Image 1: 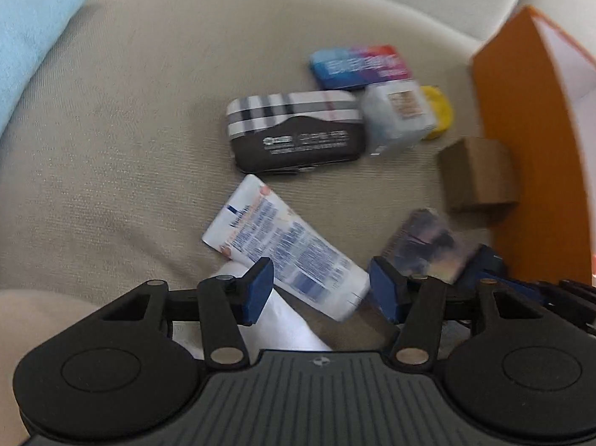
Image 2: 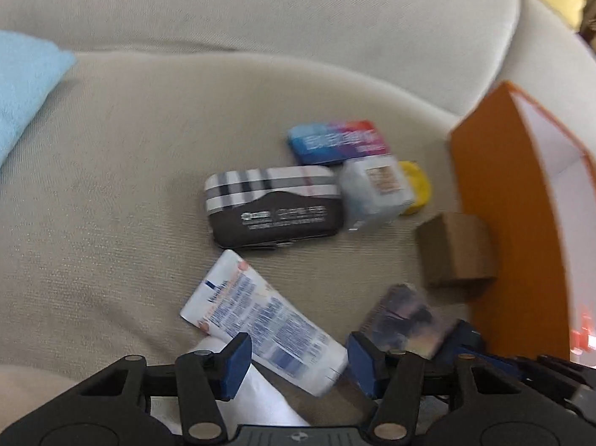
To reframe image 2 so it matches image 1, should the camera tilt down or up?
down
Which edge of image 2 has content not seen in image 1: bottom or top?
top
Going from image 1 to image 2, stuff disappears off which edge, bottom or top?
bottom
